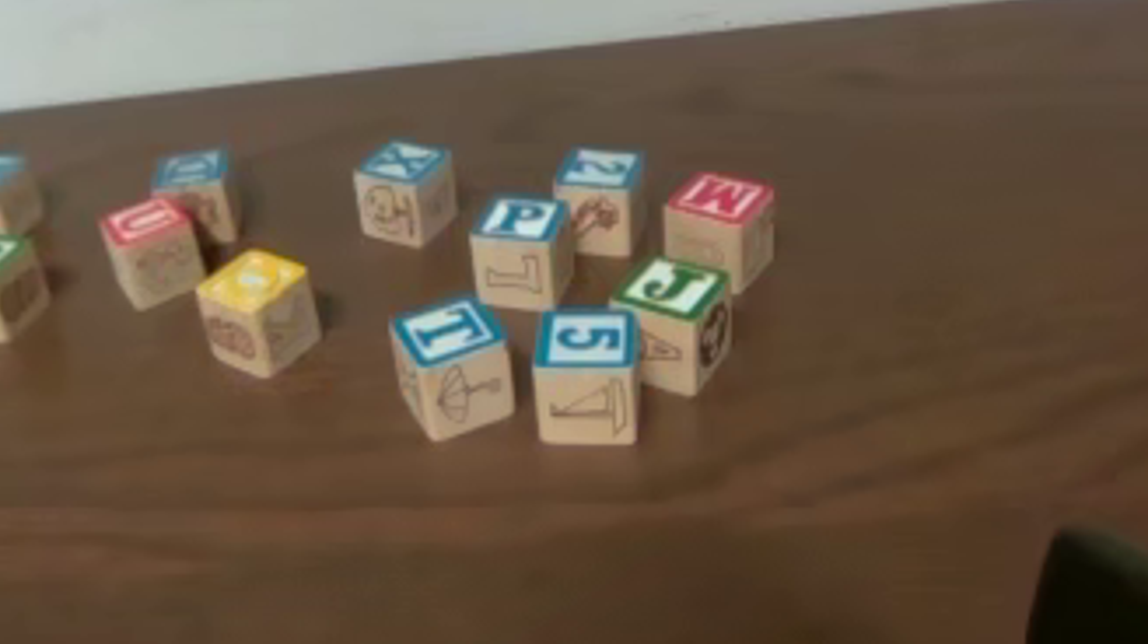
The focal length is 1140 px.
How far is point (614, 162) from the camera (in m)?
0.44
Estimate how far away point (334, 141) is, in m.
0.56
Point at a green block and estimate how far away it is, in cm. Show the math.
Location: (673, 288)
Edge pixels: (629, 277), (717, 299)
Apparent size = sqrt((717 - 629)**2 + (299 - 277)**2) = 91 px
True size ~ 2.9 cm
Distance from the camera = focal length * true size / apparent size = 1140 * 2.9 / 91 = 36.3 cm
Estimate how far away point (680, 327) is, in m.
0.35
